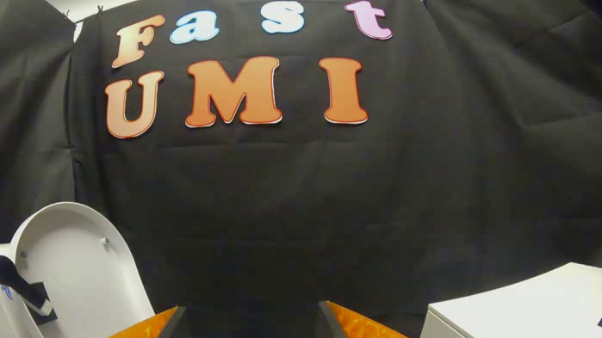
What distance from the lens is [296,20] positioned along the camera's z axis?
1.194 meters

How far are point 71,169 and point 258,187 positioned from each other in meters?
1.103

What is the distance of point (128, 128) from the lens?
3.882 ft

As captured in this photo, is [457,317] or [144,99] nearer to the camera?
[457,317]

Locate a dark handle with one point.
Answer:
[16, 285]

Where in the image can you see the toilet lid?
(83, 279)

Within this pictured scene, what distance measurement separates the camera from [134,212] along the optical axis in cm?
115.2

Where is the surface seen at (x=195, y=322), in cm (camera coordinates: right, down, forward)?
(-49.5, 87.9, 109.9)

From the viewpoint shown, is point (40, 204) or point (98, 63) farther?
point (98, 63)

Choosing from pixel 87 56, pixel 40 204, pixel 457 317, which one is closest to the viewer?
pixel 457 317

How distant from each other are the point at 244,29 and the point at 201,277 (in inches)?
54.72

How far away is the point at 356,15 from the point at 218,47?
72.8 cm

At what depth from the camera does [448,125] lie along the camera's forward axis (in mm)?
1085

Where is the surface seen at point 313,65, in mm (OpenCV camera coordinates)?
(72, -527, 1157)

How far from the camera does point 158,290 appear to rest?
1118 mm

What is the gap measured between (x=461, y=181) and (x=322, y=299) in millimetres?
835

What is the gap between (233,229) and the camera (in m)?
1.117

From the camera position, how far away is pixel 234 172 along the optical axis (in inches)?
44.75

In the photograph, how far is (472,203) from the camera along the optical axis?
3.379 feet
